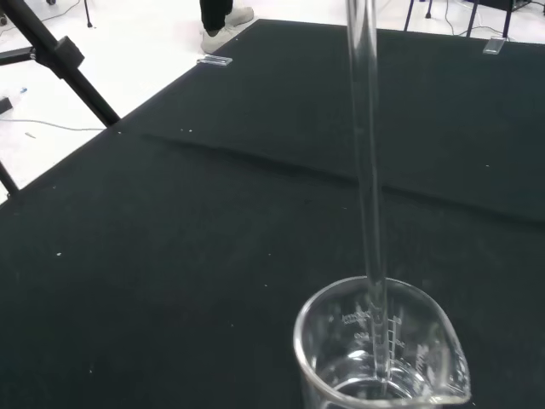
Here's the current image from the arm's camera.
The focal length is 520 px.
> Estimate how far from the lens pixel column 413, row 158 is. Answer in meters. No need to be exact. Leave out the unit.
0.48
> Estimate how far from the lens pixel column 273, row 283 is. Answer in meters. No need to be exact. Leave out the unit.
0.38
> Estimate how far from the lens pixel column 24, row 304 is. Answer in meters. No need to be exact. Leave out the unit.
0.39
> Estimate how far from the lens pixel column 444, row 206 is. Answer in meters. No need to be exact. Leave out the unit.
0.43
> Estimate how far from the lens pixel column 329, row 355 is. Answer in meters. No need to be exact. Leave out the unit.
0.27
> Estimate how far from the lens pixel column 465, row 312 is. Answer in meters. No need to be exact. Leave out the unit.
0.35
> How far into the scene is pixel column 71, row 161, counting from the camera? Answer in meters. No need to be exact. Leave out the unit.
0.54
